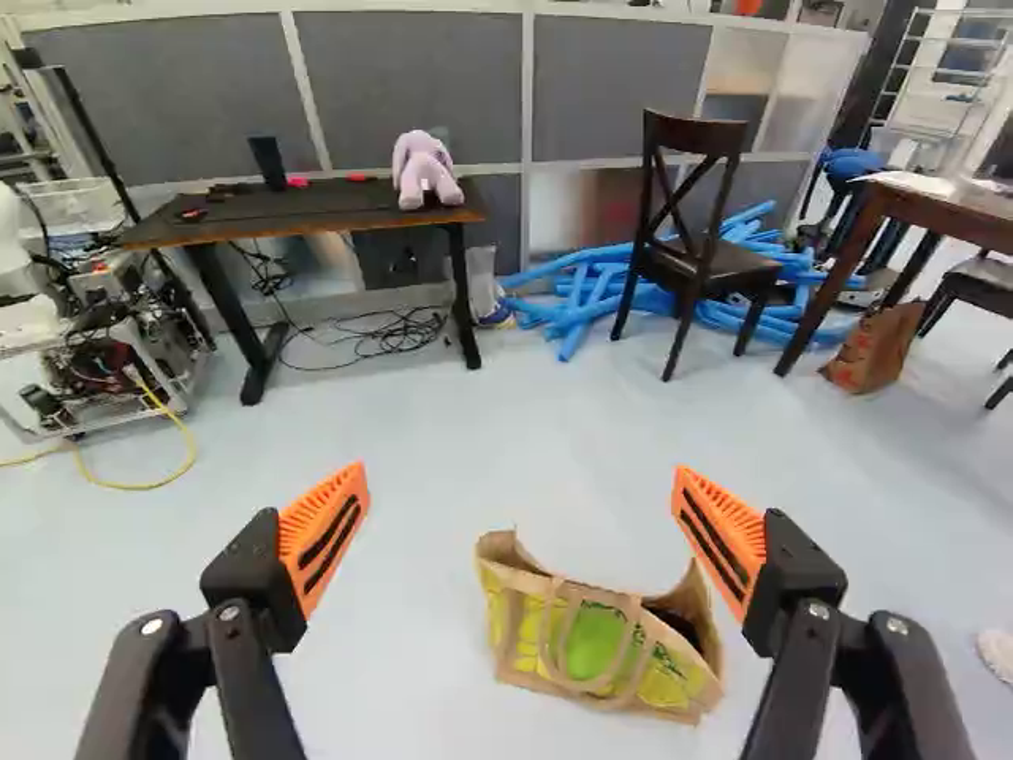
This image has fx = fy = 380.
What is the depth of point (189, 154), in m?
1.457
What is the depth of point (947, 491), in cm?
118.2
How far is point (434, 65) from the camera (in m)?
1.505
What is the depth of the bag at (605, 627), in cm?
70.9
